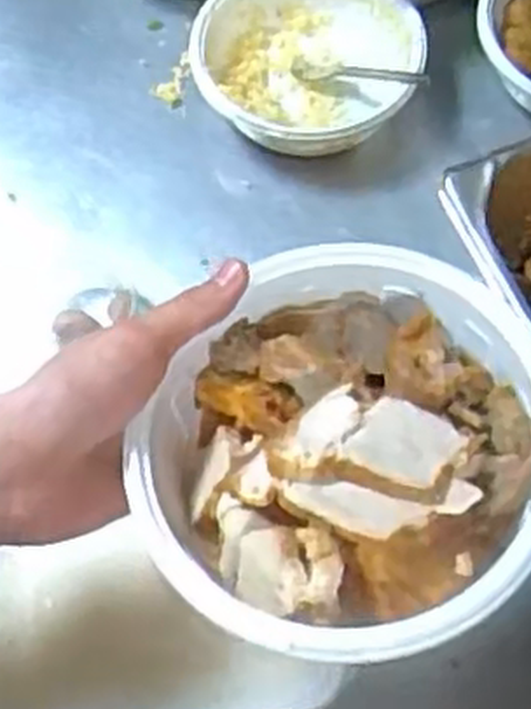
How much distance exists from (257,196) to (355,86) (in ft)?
0.378

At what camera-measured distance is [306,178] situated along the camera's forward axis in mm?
787

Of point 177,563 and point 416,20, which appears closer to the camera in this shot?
point 177,563

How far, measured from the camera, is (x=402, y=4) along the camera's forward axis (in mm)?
787

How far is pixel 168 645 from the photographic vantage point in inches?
19.69

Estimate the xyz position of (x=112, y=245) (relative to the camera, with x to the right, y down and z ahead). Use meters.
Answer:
(-0.116, -0.083, 0.793)

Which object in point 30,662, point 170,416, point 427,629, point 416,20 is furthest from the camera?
point 416,20

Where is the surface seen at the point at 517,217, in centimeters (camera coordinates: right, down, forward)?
(15.8, -8.5, 64.1)

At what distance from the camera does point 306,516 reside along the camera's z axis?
0.397 m

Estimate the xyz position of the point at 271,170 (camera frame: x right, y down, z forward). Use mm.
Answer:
(4, -142, 793)

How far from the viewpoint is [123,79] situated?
813 mm

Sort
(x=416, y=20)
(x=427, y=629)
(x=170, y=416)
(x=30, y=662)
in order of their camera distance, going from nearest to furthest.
(x=427, y=629) < (x=170, y=416) < (x=30, y=662) < (x=416, y=20)

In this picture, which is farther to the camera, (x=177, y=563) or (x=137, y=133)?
(x=137, y=133)

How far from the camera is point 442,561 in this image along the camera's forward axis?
40.7 cm

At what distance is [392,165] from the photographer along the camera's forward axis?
78.6cm

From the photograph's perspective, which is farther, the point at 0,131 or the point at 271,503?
the point at 0,131

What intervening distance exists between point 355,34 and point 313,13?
0.044 meters

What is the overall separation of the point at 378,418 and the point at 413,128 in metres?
0.430

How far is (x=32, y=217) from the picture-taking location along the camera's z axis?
784 mm

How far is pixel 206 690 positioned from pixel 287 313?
0.171 m

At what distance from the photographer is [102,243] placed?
0.789 metres

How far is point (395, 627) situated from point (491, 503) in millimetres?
65

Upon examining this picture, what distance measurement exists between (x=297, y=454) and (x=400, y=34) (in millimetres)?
485
